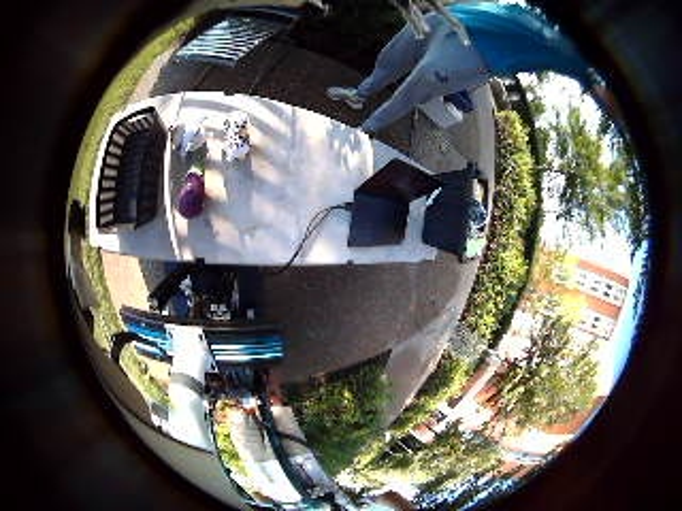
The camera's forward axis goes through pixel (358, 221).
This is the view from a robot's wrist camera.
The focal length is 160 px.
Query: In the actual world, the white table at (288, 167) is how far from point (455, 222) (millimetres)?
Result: About 779 mm.
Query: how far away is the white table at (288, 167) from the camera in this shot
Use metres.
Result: About 0.502 m.
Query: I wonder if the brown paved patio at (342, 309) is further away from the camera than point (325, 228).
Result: Yep.
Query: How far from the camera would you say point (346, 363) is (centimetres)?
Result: About 152.8 cm.
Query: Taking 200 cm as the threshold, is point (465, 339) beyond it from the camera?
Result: Yep.
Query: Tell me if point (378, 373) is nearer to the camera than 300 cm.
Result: Yep.
